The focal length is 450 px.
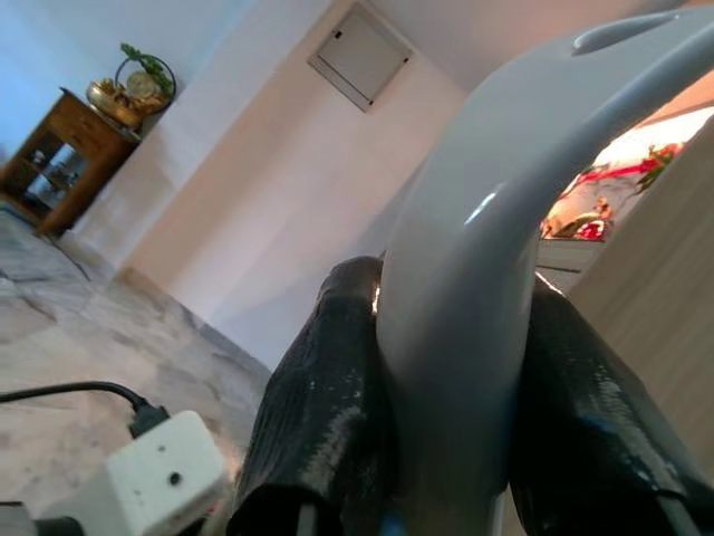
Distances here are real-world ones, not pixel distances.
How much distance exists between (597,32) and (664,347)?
96.6 cm

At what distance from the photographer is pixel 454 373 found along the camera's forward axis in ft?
0.190

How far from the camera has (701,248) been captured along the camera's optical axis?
0.835 metres

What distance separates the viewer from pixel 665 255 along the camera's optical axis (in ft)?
2.728

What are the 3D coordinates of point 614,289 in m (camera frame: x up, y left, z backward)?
(-0.050, -0.481, -0.830)

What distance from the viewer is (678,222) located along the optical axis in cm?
82.9

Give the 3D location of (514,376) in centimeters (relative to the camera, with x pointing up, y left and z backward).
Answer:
(-1.5, -2.2, -6.1)

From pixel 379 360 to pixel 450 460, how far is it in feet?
0.058

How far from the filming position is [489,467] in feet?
0.211

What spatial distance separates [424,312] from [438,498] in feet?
0.101

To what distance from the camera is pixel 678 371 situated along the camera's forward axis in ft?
2.772

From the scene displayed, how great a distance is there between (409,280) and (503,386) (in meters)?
0.019

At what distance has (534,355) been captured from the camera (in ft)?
0.209

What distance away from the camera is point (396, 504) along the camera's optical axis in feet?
0.220

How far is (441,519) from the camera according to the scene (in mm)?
68

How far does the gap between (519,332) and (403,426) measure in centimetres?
2.1

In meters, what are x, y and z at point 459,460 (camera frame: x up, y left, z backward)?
(-0.028, -0.015, -0.063)

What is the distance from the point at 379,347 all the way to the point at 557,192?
0.032m
